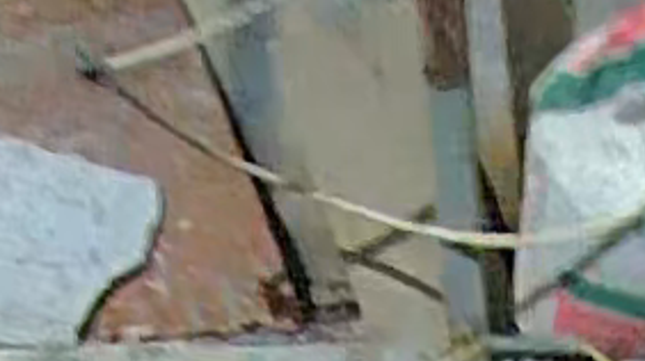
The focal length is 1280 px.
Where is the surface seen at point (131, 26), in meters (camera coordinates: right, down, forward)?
(-0.201, -0.163, 1.370)

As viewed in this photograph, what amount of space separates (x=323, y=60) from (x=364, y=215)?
153mm

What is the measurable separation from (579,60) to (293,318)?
0.49 meters

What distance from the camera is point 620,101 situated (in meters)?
1.05

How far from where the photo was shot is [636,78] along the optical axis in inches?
40.53

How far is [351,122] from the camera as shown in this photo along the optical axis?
1.35 m

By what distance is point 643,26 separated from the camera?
1075 millimetres

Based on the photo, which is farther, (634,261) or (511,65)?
(511,65)

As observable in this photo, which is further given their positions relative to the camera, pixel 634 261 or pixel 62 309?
pixel 62 309

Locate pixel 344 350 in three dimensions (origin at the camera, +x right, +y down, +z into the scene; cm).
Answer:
(2.3, 18.0, 136.0)

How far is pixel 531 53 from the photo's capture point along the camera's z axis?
131.3 cm

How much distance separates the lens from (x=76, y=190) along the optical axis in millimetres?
1406

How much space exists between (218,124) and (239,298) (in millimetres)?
202

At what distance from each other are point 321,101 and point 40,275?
1.254 feet

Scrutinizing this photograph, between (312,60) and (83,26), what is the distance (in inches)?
11.52

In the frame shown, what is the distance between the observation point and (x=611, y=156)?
42.78 inches

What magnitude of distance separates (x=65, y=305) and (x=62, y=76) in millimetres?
253

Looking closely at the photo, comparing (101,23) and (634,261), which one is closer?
(634,261)

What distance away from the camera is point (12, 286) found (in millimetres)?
1439

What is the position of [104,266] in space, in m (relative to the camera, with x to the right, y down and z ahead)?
(-0.240, 0.095, 1.433)

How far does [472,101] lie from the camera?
135.0cm
